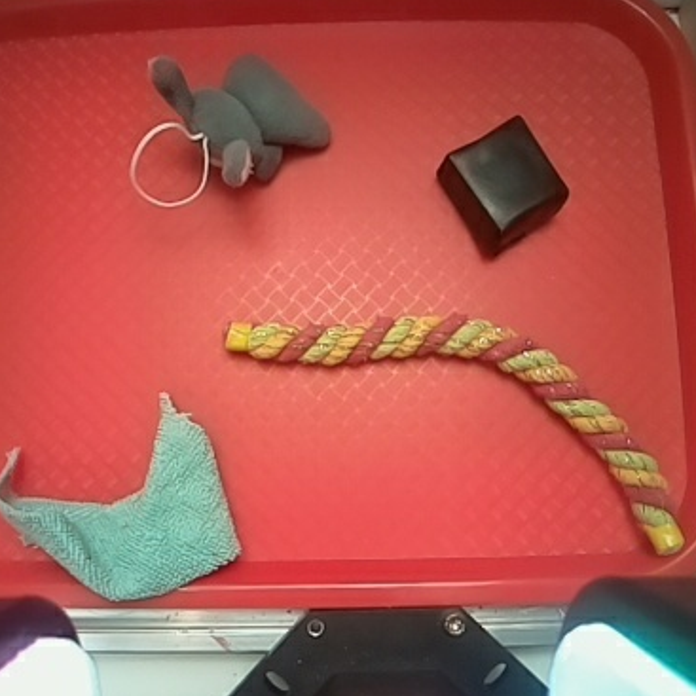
Operator: Which way, leftward or rightward in the camera's view, must the black block near x=503, y=181 be slid to knock into the grey plush toy?
Robot: leftward
Operator: Tallying items from right to left across the image, does the grey plush toy get tallied before the black block near x=503, y=181?
Robot: no
Operator: To drag the light blue cloth near x=124, y=512 away from the centre of the photo, which way should it be pulled, right or left?
Robot: left
